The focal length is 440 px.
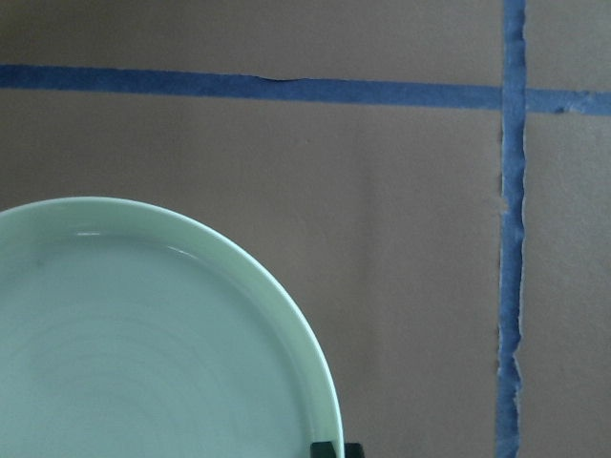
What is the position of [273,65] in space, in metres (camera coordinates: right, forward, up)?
(-0.013, 0.183, 0.068)

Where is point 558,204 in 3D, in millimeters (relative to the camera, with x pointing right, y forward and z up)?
(104, 182, 11)

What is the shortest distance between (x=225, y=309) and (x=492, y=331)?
0.107m

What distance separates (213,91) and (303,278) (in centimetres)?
8.5

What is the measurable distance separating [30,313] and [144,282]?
0.148 feet

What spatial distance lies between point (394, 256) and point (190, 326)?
0.279ft

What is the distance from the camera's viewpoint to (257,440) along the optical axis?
0.546 ft

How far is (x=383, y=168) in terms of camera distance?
0.182 meters

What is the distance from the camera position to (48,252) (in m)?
0.168

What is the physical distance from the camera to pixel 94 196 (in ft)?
0.587

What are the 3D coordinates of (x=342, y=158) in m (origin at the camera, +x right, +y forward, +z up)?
(0.015, 0.181, 0.030)

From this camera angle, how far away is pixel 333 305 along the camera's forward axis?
17.8 cm

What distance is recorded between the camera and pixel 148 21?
183 mm

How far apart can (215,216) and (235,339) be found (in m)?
0.049

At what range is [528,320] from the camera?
0.179 meters

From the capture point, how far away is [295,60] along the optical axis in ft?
0.601

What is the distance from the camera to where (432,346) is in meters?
0.178

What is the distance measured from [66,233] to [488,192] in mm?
167
